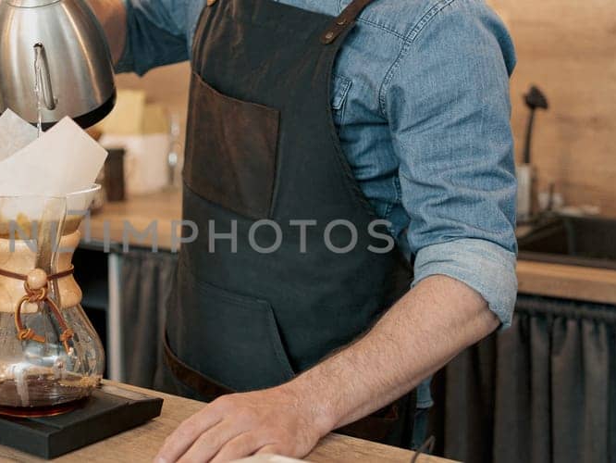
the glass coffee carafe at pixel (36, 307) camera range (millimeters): 1788
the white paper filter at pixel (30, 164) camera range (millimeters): 1744
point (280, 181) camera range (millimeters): 2212
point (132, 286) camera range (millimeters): 3347
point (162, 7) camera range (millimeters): 2465
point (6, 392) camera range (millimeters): 1831
